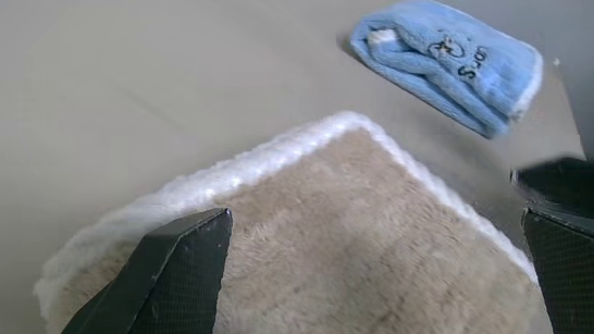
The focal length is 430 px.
How long do you think the small blue cloth is?
a) 15 centimeters
b) 62 centimeters
c) 126 centimeters
d) 30 centimeters
a)
